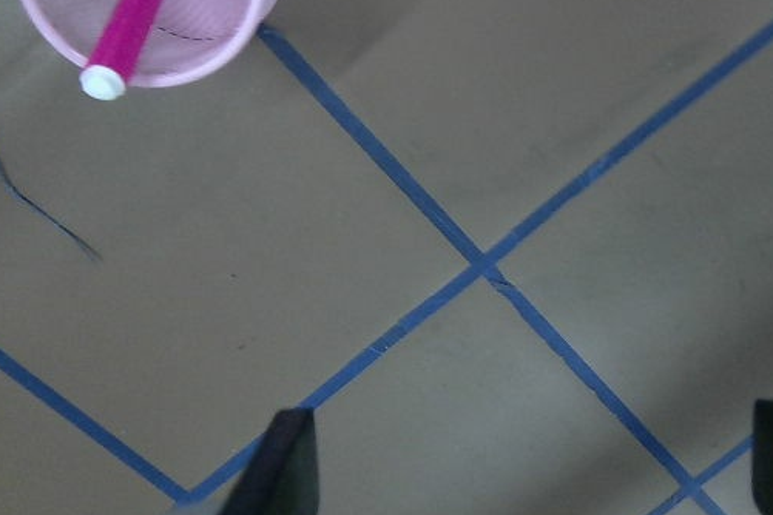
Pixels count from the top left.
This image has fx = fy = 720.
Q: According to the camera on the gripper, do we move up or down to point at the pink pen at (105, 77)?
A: up
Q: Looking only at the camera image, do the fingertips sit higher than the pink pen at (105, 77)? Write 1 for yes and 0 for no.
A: 0
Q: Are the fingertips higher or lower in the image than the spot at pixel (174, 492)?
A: higher
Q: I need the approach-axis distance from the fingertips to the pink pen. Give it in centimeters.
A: ~11 cm
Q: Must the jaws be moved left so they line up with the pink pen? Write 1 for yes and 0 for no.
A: 1
